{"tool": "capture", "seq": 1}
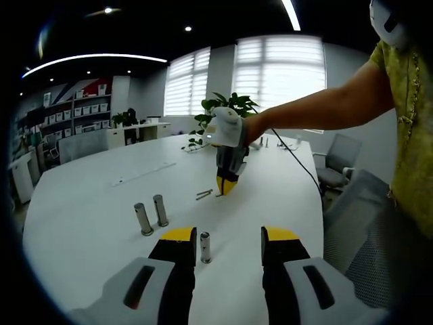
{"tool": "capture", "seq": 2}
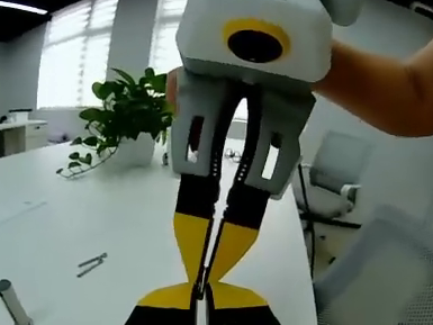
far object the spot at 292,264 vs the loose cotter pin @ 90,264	spot at 292,264
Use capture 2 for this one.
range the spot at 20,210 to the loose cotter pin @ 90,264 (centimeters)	26.6
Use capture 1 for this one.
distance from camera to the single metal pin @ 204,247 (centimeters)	17.2
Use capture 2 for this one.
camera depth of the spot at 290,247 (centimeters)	39.9
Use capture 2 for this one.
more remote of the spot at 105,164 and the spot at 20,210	spot at 105,164
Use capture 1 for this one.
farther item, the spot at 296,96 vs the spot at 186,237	spot at 296,96
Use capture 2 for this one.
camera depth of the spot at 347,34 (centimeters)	183.4
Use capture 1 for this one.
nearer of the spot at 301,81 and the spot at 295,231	spot at 295,231
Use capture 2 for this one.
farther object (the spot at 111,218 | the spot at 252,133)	spot at 111,218
